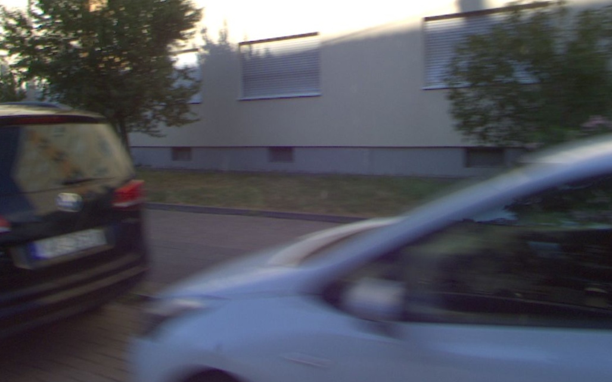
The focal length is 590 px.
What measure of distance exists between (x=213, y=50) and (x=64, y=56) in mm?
4186

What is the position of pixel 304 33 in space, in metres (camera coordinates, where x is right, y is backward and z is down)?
(-0.03, -13.22, -3.51)

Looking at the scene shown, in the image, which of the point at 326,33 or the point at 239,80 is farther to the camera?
the point at 239,80

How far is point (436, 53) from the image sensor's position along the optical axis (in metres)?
11.6

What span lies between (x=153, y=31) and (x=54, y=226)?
8364 mm

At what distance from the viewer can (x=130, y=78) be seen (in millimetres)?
11393

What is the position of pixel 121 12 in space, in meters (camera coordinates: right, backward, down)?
(-3.47, -10.77, -3.24)

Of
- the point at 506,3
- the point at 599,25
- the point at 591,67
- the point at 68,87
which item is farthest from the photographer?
the point at 68,87

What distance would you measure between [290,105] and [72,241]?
33.3 ft

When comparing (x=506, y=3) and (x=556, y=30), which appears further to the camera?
(x=506, y=3)

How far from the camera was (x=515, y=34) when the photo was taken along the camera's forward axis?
921 centimetres

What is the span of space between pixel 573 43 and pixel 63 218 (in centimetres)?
733

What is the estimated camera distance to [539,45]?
834 cm

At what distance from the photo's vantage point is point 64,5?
10.9 meters

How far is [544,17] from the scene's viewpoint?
8.45 meters

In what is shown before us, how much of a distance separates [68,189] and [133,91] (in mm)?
7753

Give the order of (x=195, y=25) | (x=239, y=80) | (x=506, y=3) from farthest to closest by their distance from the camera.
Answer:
(x=239, y=80), (x=195, y=25), (x=506, y=3)

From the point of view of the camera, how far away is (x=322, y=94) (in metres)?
13.1

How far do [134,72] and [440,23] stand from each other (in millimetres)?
6241

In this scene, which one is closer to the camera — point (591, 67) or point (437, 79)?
point (591, 67)

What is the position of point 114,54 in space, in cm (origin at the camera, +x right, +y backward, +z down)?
(-384, -1150, -263)

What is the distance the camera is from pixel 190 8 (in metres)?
11.8

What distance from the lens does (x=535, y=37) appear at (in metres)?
7.95
